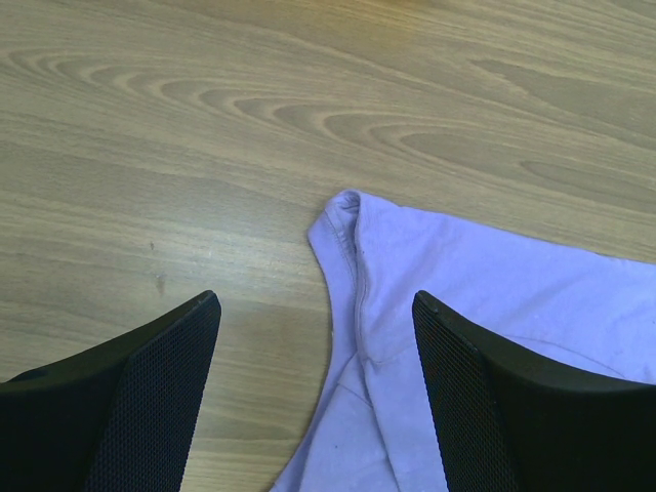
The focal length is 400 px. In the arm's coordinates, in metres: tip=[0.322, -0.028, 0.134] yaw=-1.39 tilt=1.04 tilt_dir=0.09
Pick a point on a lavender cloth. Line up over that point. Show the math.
Lavender cloth: at (577, 306)
Where the gripper would land: (292, 307)
Offset right in the image ≈ 0.202 m
Offset up in the image ≈ 0.001 m
Image right, in the arm's axes = (cos(yaw), sin(yaw)) = (cos(-1.39), sin(-1.39)) = (0.180, -0.984)
Image up, in the arm's axes = (-sin(yaw), cos(yaw)) = (0.984, 0.180)
Move = offset right · image right + offset up · image up = 0.202 · (0.180, -0.984) + 0.001 · (0.984, 0.180) = (0.037, -0.199) m
Goal = tip + move = (0.322, -0.028) + (0.037, -0.199) = (0.359, -0.227) m
Distance to move = √(0.037² + (-0.199)²) = 0.202 m
Lined up already (within 0.02 m)? 0.202 ≥ 0.02, so no
